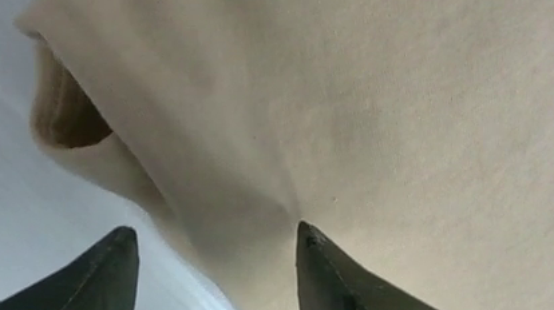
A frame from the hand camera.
**How long is a straight line from the fingertips to the folded tan t-shirt at (419, 76), in meters? Answer in a sentence.**
Right now, the folded tan t-shirt at (419, 76) is 0.077 meters from the gripper tips.

